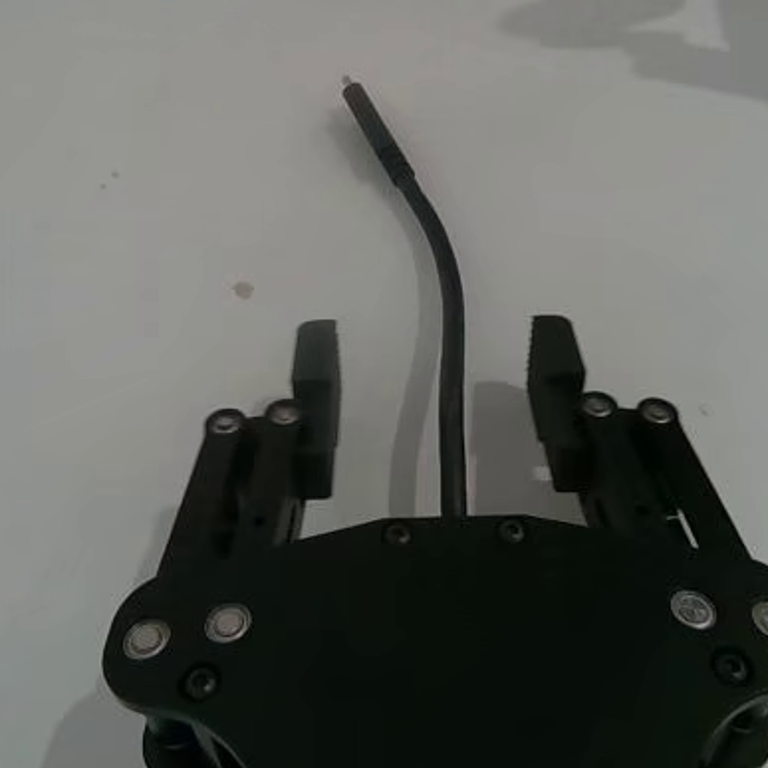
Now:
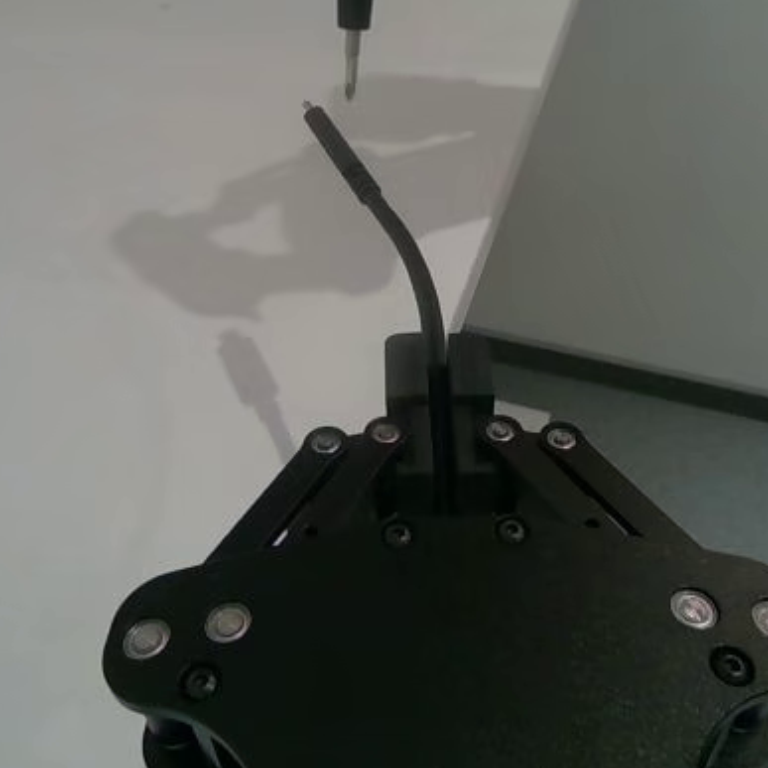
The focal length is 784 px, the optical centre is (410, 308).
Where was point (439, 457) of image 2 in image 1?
moved
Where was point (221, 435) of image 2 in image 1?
hidden
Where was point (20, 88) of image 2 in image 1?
out of view
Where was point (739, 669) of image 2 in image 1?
on the gripper
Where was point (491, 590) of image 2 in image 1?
on the gripper
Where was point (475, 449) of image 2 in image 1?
on the gripper
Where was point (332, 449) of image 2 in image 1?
on the gripper
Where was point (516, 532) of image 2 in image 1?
on the gripper
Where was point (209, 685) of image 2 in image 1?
on the gripper
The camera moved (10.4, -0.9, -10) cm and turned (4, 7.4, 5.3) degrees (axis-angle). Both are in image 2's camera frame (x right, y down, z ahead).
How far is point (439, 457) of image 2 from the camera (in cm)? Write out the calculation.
Match in image 1: it moved, so can't triangulate
Depth by eye: about 15.2 cm
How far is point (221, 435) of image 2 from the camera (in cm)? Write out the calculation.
Match in image 1: hidden, so can't triangulate
Depth by eye: about 27.4 cm
